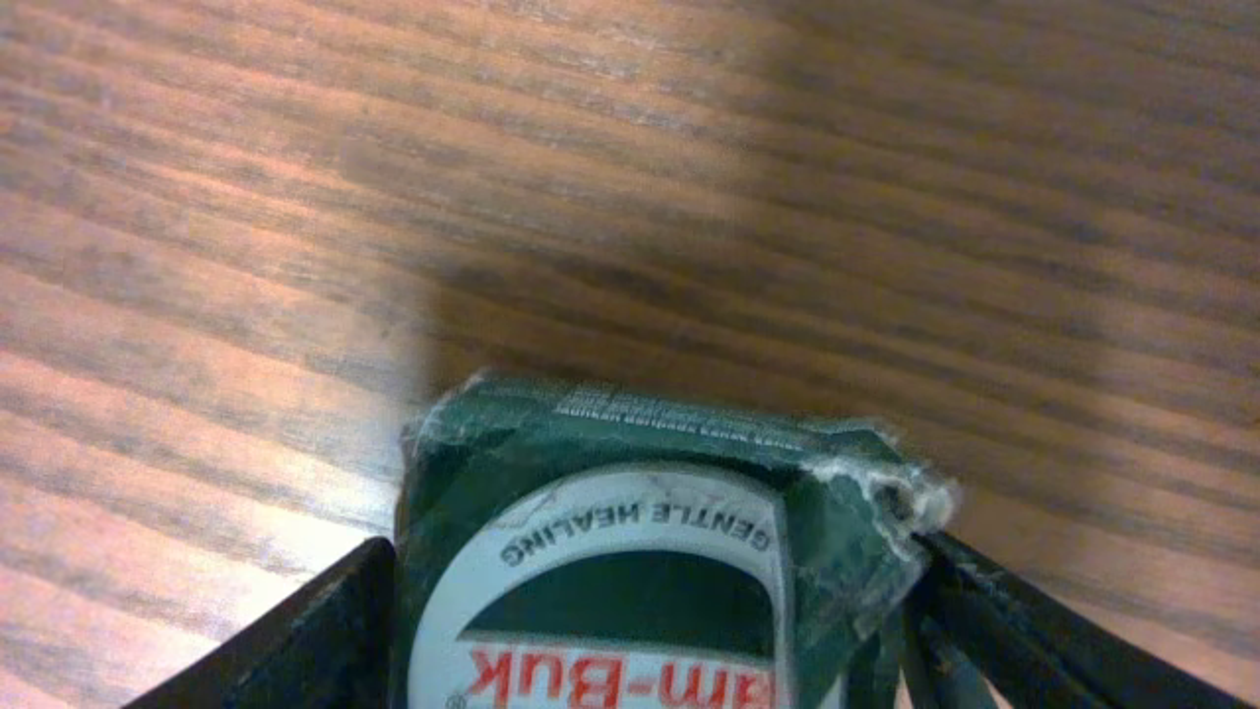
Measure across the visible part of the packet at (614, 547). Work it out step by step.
Real size: about 6.7 cm
Edge pixels: (396, 540), (925, 558)
Size in pixels = sqrt((925 - 396)^2 + (558 - 540)^2) = 529 px
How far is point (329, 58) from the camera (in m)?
0.095
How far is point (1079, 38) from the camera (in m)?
0.092
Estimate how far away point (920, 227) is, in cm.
9.5
